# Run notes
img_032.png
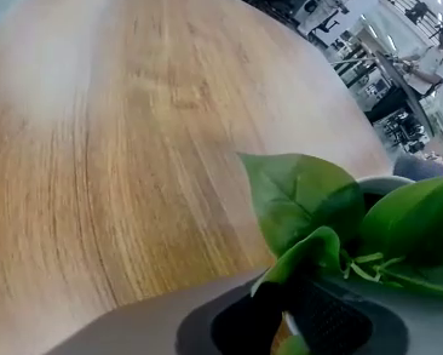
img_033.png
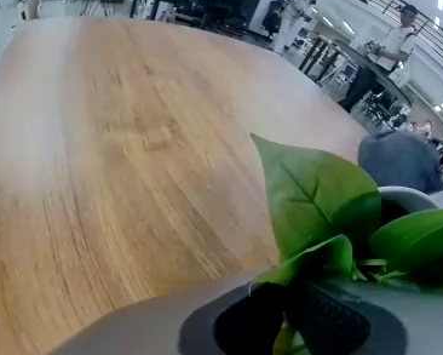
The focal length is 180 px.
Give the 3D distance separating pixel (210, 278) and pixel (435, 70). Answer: Straight line: 6857mm.
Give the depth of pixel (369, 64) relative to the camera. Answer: About 802mm.
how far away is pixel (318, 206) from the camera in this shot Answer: Pixel (318, 206) sits about 84mm away.
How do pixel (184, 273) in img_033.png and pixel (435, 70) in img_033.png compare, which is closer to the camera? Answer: I'd say pixel (184, 273) in img_033.png.
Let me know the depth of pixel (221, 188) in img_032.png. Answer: Somewhere near 158mm.
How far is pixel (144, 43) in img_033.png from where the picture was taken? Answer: I'd estimate 368mm.
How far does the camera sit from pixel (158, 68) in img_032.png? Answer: Approximately 191mm.
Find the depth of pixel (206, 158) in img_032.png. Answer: I'd estimate 166mm.
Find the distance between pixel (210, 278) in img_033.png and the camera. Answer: 131mm.
